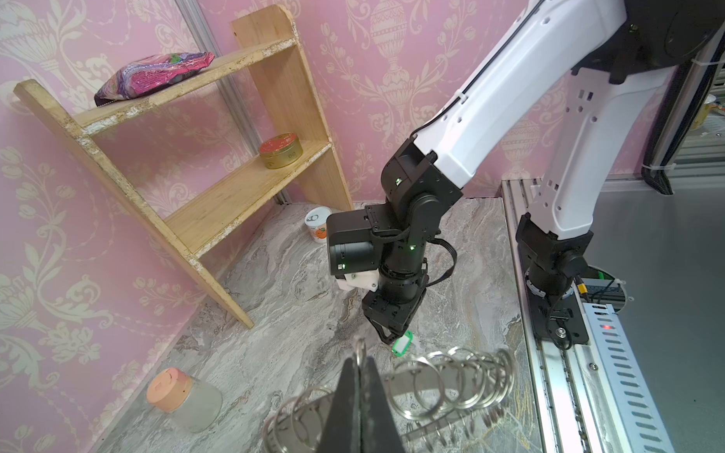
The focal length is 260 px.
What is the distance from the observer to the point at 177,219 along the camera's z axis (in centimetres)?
54.4

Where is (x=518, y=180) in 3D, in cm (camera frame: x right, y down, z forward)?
(41.2, -11.4, 69.0)

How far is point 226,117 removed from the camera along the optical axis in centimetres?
75.3

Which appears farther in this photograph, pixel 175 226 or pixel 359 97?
pixel 359 97

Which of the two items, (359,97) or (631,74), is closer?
(631,74)

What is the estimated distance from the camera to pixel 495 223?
0.614 m

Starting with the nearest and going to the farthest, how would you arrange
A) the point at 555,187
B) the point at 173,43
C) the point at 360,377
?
the point at 360,377, the point at 555,187, the point at 173,43

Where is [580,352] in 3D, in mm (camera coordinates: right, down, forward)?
(322, 174, 393)

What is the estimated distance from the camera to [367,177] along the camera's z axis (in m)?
0.824

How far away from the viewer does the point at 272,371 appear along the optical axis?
0.494m

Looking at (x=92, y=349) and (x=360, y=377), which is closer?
(x=360, y=377)

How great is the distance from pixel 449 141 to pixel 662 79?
20.5 cm

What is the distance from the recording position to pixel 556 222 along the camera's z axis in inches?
13.83

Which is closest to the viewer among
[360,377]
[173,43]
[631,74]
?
[360,377]

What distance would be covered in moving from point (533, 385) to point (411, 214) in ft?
1.069

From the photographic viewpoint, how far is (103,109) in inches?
14.66

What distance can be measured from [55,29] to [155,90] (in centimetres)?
27.6

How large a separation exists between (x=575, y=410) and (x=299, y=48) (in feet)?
2.356

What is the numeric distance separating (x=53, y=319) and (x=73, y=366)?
9.0cm

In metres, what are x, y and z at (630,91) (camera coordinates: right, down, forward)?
(0.254, -0.120, 0.247)

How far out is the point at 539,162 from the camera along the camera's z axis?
657 mm

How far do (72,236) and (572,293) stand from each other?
876mm

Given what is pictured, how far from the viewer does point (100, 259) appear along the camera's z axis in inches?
19.63
